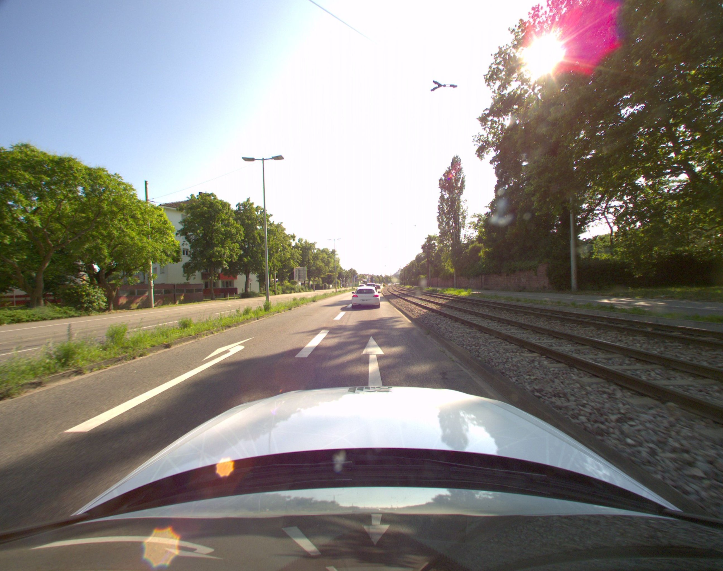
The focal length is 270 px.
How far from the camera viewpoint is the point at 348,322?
10.2 m

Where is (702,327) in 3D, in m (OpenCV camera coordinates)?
(7.77, 1.00, 6.25)

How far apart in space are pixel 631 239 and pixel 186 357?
84.6 ft

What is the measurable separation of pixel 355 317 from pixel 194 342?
618 centimetres

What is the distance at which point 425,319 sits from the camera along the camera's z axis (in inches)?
393

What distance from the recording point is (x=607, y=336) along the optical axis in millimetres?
6066

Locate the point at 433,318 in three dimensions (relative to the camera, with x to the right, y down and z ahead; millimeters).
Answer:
(2485, 1258, 10051)

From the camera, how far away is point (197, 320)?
974cm

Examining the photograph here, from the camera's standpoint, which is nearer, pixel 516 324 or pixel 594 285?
pixel 516 324

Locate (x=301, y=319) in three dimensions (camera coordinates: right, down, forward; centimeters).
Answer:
(-273, 149, 1130)

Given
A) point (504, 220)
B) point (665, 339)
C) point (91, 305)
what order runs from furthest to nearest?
point (504, 220), point (91, 305), point (665, 339)

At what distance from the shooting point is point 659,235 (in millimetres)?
15396

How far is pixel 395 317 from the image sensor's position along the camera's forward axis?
11380mm

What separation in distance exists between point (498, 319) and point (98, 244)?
23.2m

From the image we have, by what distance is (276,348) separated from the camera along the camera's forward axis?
6.22 metres

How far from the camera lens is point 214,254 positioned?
29.3 metres

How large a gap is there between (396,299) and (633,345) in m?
17.4

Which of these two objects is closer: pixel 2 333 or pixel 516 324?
pixel 516 324

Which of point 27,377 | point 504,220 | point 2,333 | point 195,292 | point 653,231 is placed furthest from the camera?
point 195,292

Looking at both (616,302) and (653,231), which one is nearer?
(616,302)

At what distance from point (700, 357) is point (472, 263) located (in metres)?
33.9

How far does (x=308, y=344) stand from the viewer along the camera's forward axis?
21.7ft

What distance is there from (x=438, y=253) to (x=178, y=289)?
46795 millimetres
